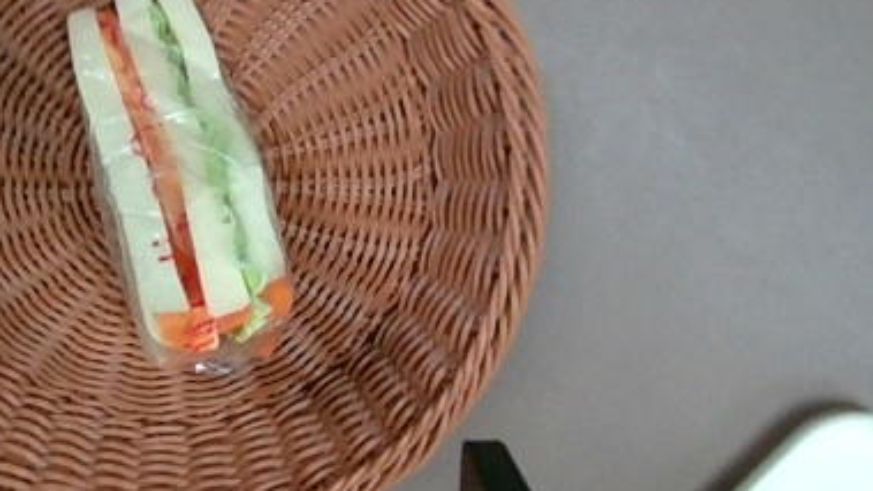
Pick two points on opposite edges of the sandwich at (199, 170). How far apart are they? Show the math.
Actual size ≈ 5.0 cm
Edge pixels: (105, 196), (259, 155)
Size in pixels = √((259 - 105)² + (196 - 155)²) = 159 px
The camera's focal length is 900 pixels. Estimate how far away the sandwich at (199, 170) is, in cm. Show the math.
Depth = focal length × actual size / size in pixels = 900 × 5.0 / 159 = 28.3 cm
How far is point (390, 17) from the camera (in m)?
0.355
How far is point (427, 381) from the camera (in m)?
0.346
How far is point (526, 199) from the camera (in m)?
0.326
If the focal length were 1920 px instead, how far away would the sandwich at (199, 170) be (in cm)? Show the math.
Depth = focal length × actual size / size in pixels = 1920 × 5.0 / 159 = 60.4 cm
